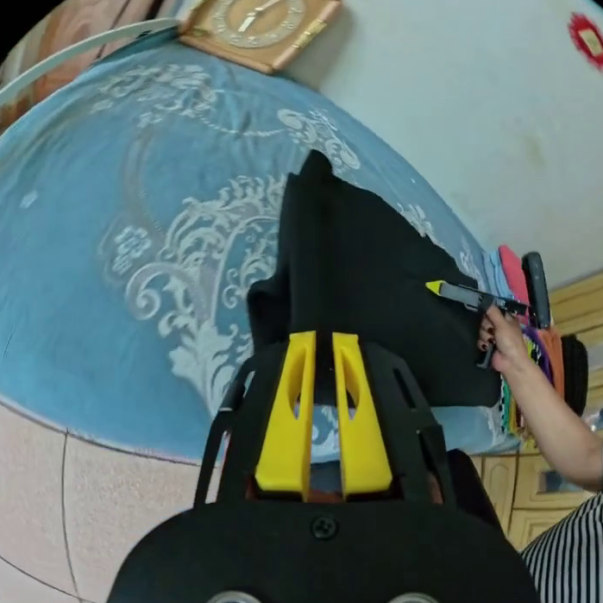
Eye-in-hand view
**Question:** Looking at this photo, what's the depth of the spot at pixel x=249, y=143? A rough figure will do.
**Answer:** About 16 in from the camera.

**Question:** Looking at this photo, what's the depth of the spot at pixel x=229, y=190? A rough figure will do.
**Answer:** About 13 in from the camera.

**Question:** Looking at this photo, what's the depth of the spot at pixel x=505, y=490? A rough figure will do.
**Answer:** About 37 in from the camera.

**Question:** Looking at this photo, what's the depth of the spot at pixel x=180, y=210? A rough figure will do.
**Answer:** About 11 in from the camera.

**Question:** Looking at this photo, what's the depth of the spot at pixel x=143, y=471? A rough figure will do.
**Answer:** About 20 in from the camera.

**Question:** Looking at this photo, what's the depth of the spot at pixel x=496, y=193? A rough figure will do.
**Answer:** About 34 in from the camera.

